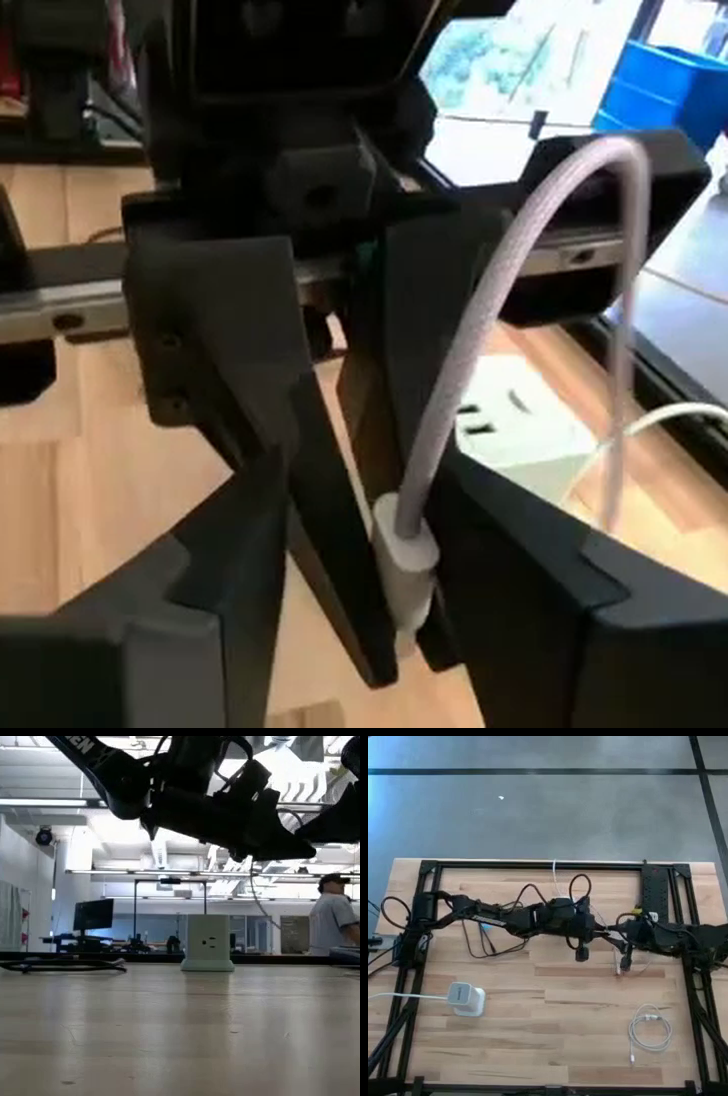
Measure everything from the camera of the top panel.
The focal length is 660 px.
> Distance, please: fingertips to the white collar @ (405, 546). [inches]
around 0.5 in
